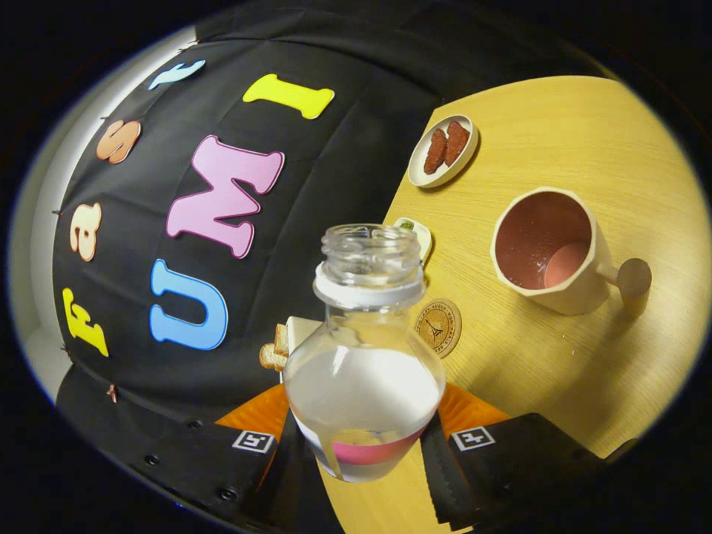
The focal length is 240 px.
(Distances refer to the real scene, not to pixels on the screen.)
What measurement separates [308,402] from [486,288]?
0.27 metres

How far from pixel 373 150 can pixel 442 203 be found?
0.38 meters

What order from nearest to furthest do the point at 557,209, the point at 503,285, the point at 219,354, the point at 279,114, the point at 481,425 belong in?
the point at 481,425, the point at 557,209, the point at 503,285, the point at 279,114, the point at 219,354

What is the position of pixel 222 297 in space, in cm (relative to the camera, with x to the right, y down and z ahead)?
(-39.8, 10.1, 64.4)

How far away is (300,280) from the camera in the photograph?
696 mm

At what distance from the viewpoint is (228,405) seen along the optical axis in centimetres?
69.0

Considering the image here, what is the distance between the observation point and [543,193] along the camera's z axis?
0.14 meters

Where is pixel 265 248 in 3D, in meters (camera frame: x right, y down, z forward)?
(-0.255, -0.063, 0.654)

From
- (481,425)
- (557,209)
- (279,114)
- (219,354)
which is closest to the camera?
(481,425)

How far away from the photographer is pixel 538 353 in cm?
17.3

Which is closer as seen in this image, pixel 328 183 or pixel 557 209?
pixel 557 209

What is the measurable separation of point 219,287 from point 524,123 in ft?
2.82

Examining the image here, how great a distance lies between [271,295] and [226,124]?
2.102ft

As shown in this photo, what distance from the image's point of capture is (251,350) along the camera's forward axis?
2.261 feet

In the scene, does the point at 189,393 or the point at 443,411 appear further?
the point at 189,393

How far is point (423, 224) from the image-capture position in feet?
1.54

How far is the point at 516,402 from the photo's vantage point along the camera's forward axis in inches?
6.48

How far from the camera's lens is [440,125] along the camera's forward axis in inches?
19.36

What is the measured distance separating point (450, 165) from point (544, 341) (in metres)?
0.39

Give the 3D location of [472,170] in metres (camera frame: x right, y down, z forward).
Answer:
(0.211, -0.207, 0.376)

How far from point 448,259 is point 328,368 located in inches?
12.98

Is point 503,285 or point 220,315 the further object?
point 220,315

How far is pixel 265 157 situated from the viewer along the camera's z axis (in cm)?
60.5
